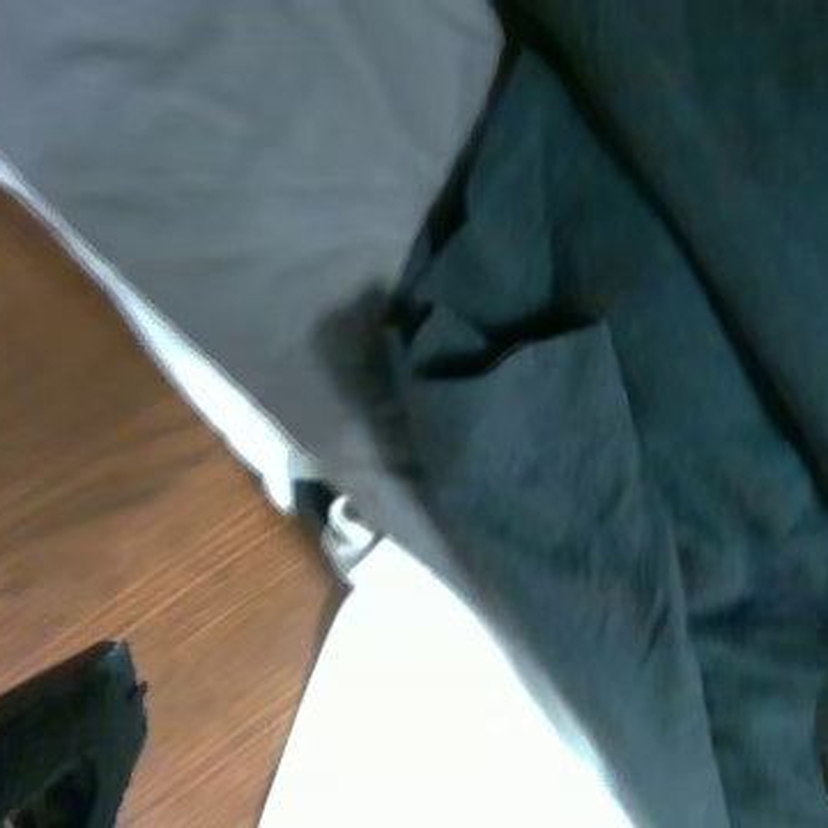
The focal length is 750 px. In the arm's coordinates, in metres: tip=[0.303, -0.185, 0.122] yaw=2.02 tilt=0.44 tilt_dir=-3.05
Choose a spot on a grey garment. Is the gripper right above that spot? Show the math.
Grey garment: pixel (233, 134)
Going straight down, the gripper lands at: (423, 548)
Error right in the image ≈ -0.043 m
Error up in the image ≈ 0.095 m
Image right, in the arm's axes = (cos(yaw), sin(yaw)) = (cos(2.02), sin(2.02)) = (-0.434, 0.901)
Image up, in the arm's axes = (-sin(yaw), cos(yaw)) = (-0.901, -0.434)
Move = error right × image right + error up × image up = -0.043 × (-0.434, 0.901) + 0.095 × (-0.901, -0.434) = (-0.067, -0.080) m
New position = tip + move = (0.303, -0.185) + (-0.067, -0.080) = (0.236, -0.265) m
Distance to move = √((-0.067)² + (-0.080)²) = 0.104 m
Lined up (within 0.02 m)? 0.104 ≥ 0.02, so no
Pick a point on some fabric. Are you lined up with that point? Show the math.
Fabric: pixel (803, 325)
Going straight down, the gripper lands at: (423, 548)
Error right in the image ≈ 0.097 m
Error up in the image ≈ 0.056 m
Image right, in the arm's axes = (cos(yaw), sin(yaw)) = (cos(2.02), sin(2.02)) = (-0.434, 0.901)
Image up, in the arm's axes = (-sin(yaw), cos(yaw)) = (-0.901, -0.434)
Move = error right × image right + error up × image up = 0.097 × (-0.434, 0.901) + 0.056 × (-0.901, -0.434) = (-0.093, 0.063) m
New position = tip + move = (0.303, -0.185) + (-0.093, 0.063) = (0.210, -0.122) m
Distance to move = √((-0.093)² + 0.063²) = 0.112 m
Lined up (within 0.02 m)? 0.112 ≥ 0.02, so no
